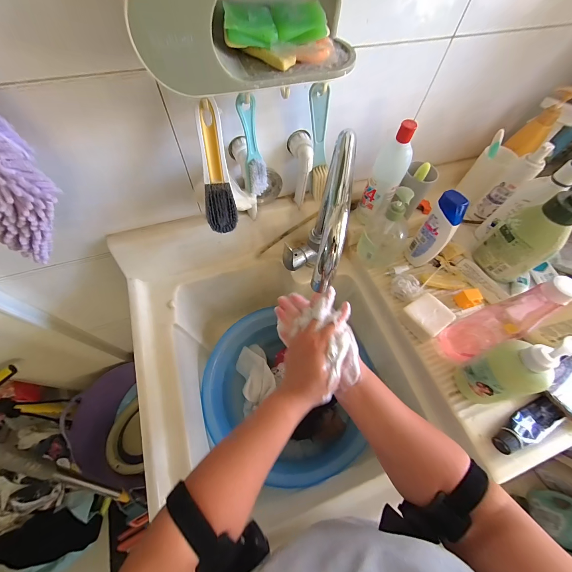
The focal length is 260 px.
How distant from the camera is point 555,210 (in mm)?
406

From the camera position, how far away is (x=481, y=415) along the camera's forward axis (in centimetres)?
40.8

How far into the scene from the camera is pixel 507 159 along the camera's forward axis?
0.513 m

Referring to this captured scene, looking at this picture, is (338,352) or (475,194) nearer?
(338,352)

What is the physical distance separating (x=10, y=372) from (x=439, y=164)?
48.38 inches

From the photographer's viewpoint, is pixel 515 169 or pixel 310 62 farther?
pixel 515 169

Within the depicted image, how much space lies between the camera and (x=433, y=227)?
0.482 meters

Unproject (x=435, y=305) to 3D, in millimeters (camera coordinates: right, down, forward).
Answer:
(273, 36, 473)

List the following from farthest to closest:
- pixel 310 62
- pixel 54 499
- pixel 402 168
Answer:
pixel 54 499 > pixel 402 168 > pixel 310 62

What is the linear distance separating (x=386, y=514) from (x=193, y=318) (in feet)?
1.605

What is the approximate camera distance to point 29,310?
0.585m

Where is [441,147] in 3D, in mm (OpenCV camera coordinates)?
(385, -343, 640)

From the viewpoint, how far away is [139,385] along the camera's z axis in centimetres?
44.4

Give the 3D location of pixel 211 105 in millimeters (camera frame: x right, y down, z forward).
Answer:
(-95, -231, 329)

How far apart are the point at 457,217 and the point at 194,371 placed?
591mm

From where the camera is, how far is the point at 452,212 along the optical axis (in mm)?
443

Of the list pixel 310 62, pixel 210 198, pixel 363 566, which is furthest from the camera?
pixel 210 198

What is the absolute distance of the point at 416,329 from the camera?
47.8 cm

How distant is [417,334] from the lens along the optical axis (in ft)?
1.565

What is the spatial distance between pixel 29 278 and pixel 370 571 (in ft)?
2.568

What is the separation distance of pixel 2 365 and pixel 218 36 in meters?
0.880

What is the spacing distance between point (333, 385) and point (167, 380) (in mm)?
318

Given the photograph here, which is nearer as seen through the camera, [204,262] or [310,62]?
[310,62]
